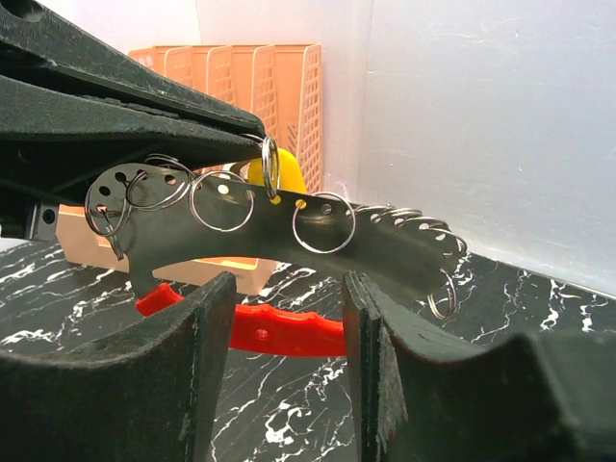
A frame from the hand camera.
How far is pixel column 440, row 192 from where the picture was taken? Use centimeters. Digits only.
59.3
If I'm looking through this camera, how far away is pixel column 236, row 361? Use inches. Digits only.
15.8
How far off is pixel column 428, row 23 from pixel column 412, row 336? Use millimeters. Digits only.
555
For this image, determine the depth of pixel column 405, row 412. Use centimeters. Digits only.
6.3
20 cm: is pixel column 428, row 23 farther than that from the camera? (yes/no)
yes
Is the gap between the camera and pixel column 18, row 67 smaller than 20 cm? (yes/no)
yes
